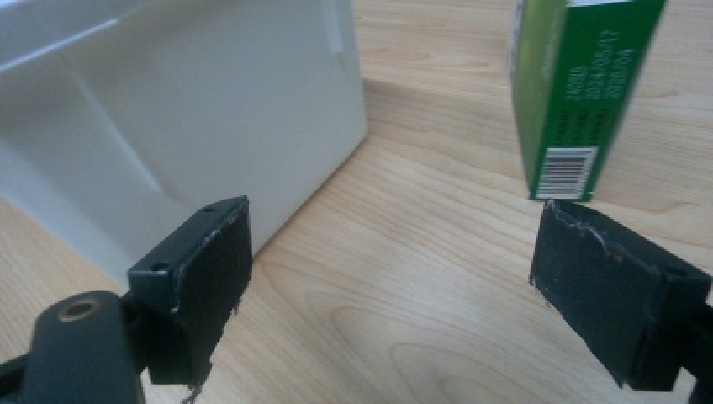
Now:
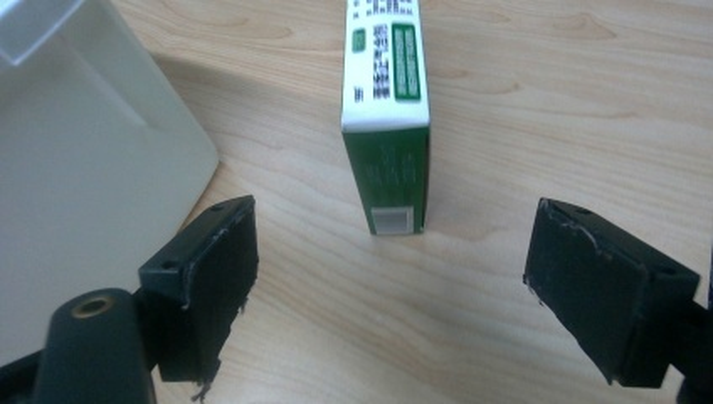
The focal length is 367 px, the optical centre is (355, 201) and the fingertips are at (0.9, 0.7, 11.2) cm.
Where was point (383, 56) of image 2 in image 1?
out of view
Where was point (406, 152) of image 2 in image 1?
[625, 46]
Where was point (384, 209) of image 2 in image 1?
[562, 149]
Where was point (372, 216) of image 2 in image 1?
[544, 162]
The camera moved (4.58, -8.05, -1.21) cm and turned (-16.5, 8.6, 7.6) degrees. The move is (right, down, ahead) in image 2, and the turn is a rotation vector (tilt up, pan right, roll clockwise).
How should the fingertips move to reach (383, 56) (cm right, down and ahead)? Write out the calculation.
Same point in image 1: out of view, so can't triangulate
Depth ≈ 12.3 cm
Right of the camera = (x - centre x) * depth / focal length = (383 - 355) * 12.3 / 367 = 0.9 cm
Down from the camera = (y - centre y) * depth / focal length = (56 - 201) * 12.3 / 367 = -4.9 cm
Offset = (right, down, depth) - fingertips = (0.9, -4.9, 12.3) - (0.9, 0.7, 11.2) = (0.0, -5.6, 1.1) cm
Between the fingers? no
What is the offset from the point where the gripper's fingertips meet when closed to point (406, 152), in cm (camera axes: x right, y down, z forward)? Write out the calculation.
Same point in image 1: (625, 46)
Lens distortion: small
Without the rotation = (625, 46) rotated by (16.5, -8.6, -7.6) degrees = (558, -113)
Parallax in y = -113 - 152 = -265 px
Pixels from centre = -113 - 201 = -314 px
Depth = (focal length * move down - pixels from centre * move ahead) / parallax = (367 * (-8.05) - (-314) * (-1.21)) / (-265) = (-2954.35 - 379.94) / (-265) = -3334.29 / (-265) = 12.6 cm
Right of the camera = (x - centre x) * depth / focal length = (406 - 355) * 12.6 / 367 = 1.8 cm
Down from the camera = (y - centre y) * depth / focal length = (152 - 201) * 12.6 / 367 = -1.7 cm
Offset = (right, down, depth) - fingertips = (1.8, -1.7, 12.6) - (0.9, 0.7, 11.2) = (0.9, -2.4, 1.4) cm
Between the fingers? no
